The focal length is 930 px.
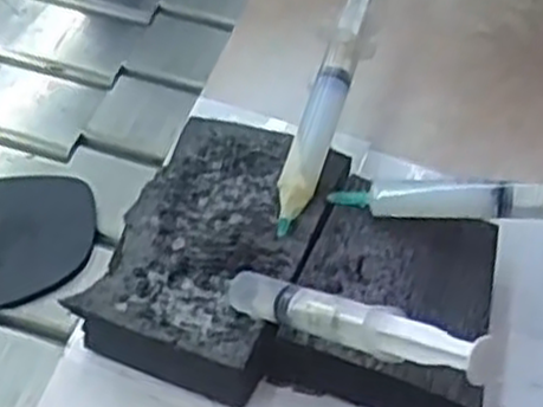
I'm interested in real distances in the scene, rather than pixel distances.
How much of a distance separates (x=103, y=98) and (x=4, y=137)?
6.5 centimetres

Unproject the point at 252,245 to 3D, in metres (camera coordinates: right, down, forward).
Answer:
(-0.008, 0.018, 0.406)

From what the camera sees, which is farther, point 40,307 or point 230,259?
point 40,307

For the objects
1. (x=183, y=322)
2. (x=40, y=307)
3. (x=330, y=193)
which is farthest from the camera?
(x=40, y=307)

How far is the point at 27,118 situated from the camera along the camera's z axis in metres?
0.562

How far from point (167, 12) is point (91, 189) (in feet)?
0.543

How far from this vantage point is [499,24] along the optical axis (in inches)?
21.65

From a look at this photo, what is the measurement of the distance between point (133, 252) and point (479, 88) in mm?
223

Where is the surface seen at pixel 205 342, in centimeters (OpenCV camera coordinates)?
(-2.7, 5.6, 37.6)

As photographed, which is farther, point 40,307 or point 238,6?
point 238,6

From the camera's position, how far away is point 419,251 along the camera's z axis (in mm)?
415

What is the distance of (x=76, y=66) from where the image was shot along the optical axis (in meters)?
0.600

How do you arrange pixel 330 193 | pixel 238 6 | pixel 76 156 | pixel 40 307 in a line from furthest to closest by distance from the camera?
pixel 238 6, pixel 76 156, pixel 40 307, pixel 330 193

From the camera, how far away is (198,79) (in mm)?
592

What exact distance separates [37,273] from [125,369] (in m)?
0.119

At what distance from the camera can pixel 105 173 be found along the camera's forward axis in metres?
0.539

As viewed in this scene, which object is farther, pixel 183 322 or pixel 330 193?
pixel 330 193

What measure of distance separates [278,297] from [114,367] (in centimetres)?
8.7

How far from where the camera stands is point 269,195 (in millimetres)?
427

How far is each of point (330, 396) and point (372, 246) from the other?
68mm

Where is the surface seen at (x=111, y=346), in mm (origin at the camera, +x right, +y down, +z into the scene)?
(-69, 61, 400)

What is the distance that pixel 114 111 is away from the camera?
0.569 meters

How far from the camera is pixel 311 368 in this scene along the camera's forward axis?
390 mm
